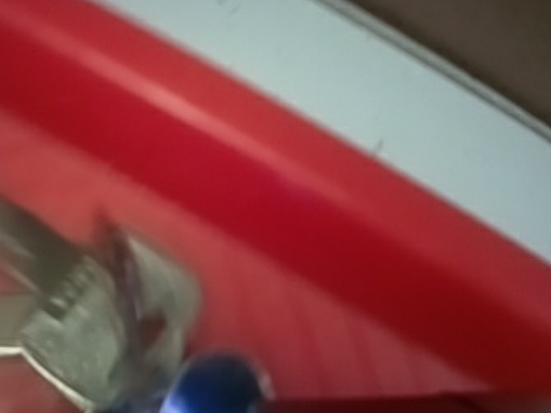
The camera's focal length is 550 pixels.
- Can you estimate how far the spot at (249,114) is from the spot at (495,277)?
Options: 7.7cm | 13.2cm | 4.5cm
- 4.5cm
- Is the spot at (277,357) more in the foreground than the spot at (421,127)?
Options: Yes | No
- Yes
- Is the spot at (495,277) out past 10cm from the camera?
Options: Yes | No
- No
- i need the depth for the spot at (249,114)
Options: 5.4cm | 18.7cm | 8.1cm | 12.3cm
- 8.1cm
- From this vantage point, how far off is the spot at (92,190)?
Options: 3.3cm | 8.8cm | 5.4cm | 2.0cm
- 8.8cm
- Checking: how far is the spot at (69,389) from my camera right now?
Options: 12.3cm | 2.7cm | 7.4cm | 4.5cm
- 7.4cm
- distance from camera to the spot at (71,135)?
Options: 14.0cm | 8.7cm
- 8.7cm
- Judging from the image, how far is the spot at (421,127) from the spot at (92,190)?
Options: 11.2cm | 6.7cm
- 6.7cm
